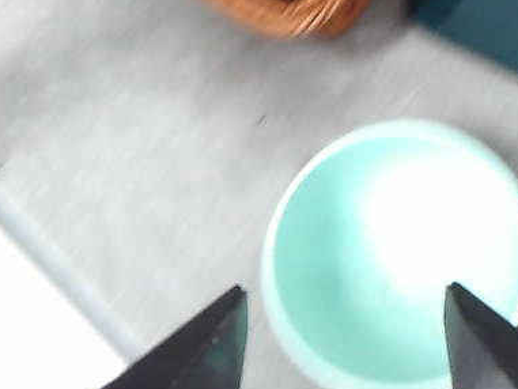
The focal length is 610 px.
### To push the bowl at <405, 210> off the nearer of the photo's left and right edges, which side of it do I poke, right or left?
Left.

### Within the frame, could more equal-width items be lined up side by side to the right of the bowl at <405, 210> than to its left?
No.

